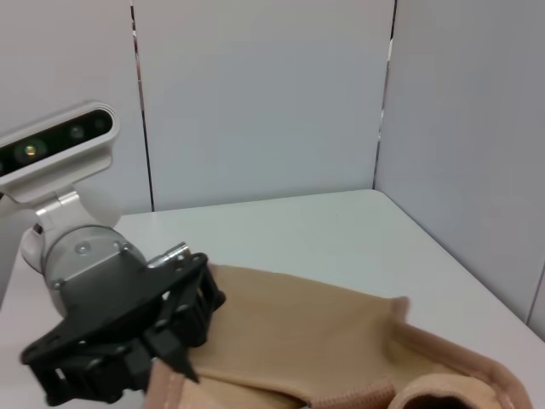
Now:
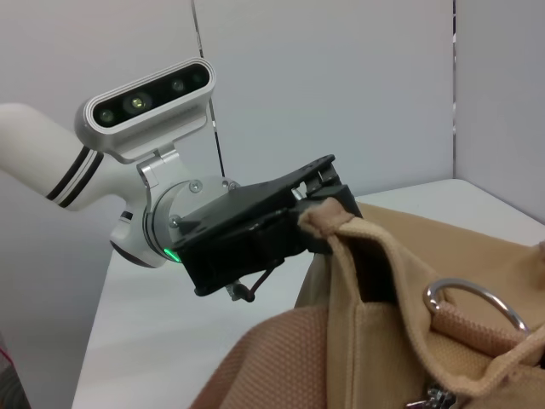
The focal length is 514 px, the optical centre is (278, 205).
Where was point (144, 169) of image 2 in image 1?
[39, 212]
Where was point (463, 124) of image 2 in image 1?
[385, 136]
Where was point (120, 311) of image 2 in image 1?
[20, 312]
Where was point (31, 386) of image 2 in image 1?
out of view
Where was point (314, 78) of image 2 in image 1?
[244, 77]
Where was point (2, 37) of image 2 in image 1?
out of view
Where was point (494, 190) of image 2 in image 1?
[406, 203]
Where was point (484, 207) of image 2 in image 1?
[395, 220]
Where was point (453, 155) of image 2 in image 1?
[374, 163]
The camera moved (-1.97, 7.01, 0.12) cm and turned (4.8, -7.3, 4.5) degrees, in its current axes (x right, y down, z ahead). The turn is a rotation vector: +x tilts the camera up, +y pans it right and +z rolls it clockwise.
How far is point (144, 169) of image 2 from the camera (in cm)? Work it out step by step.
In image 1: (39, 212)
Lens distortion: small
Corrected for the turn = (39, 212) rotated by (-4.8, 7.3, -4.5) degrees = (116, 269)
Disparity in y = 269 − 169 = 100 px
Pixels from centre = 269 − 205 = 64 px
Depth = (focal length × move down − pixels from centre × move ahead) ÷ disparity = (514 × 7.01 − 64 × 0.12) ÷ 100 = (3603.14 − 7.68) ÷ 100 = 3595.46 ÷ 100 = 36.0 cm
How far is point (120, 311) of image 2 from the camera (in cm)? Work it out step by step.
In image 1: (20, 312)
Lens distortion: small
Corrected for the turn = (20, 312) rotated by (-4.8, 7.3, -4.5) degrees = (103, 368)
Disparity in y = 368 − 311 = 57 px
Pixels from centre = 368 − 205 = 163 px
Depth = (focal length × move down − pixels from centre × move ahead) ÷ disparity = (514 × 7.01 − 163 × 0.12) ÷ 57 = (3603.14 − 19.56) ÷ 57 = 3583.58 ÷ 57 = 62.9 cm
